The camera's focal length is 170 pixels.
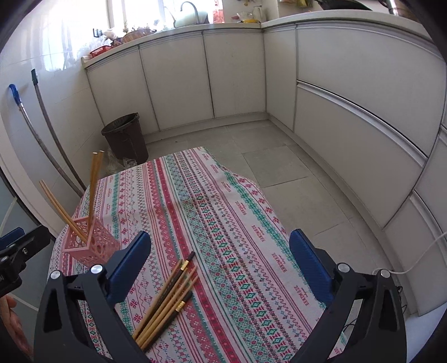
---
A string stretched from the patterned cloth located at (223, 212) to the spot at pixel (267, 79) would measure 1.065 meters.
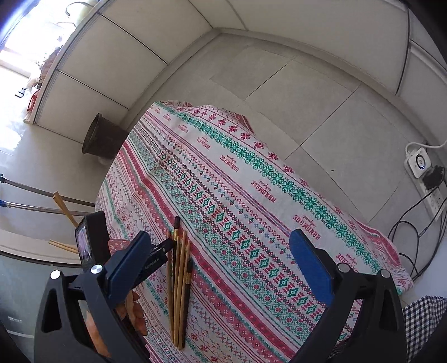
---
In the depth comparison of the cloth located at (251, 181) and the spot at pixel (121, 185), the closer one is the cloth located at (251, 181).
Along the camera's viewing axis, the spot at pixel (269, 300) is 0.174 meters out.
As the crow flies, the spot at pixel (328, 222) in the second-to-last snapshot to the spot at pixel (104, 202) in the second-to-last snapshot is 0.778 meters.
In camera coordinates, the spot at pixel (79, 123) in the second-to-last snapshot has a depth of 0.685 meters.
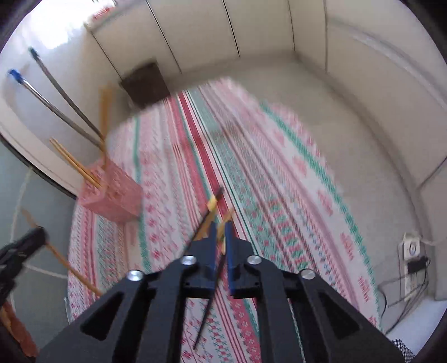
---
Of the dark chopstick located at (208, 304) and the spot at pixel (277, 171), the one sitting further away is the spot at pixel (277, 171).
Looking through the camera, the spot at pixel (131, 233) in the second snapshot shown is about 0.351 meters away.
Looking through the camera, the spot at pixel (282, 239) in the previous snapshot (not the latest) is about 0.188 meters away.
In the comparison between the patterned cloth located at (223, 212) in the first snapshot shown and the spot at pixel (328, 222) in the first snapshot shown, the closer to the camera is the patterned cloth located at (223, 212) in the first snapshot shown.
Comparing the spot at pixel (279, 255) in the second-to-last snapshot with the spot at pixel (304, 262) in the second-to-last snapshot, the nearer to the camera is the spot at pixel (304, 262) in the second-to-last snapshot.
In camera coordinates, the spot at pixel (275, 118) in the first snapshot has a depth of 1.100 meters.
